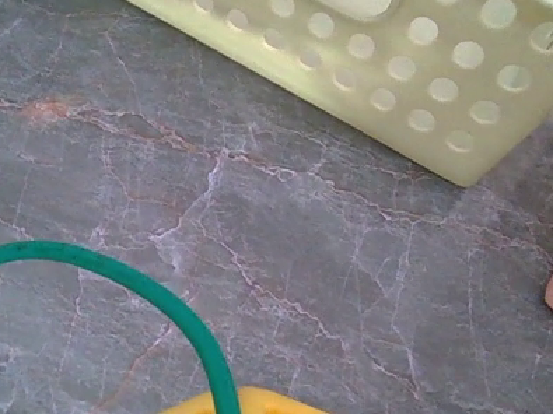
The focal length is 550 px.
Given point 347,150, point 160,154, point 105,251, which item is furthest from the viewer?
point 347,150

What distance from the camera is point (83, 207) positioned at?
0.166 metres

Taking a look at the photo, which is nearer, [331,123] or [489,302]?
[489,302]

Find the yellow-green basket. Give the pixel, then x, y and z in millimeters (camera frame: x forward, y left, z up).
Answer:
(371, 31), at (171, -29, 54)

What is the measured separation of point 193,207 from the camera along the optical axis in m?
0.176

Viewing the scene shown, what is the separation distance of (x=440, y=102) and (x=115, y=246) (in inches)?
4.42

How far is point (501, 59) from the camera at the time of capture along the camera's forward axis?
157 mm

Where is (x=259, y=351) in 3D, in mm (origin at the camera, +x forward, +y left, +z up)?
(156, 5, -41)

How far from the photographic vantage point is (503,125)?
17.5cm

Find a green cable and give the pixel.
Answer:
(77, 258)

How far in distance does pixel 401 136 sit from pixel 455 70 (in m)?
0.037

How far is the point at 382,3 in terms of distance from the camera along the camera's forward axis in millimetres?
254

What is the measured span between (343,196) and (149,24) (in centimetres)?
10.4

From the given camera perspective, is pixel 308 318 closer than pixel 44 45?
Yes

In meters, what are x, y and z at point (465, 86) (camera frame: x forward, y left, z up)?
(0.170, -0.057, 0.037)

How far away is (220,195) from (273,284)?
0.035 m

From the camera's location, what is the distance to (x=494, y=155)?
0.614ft

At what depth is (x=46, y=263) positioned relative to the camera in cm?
15.3

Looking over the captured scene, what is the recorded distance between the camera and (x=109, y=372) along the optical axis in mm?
142
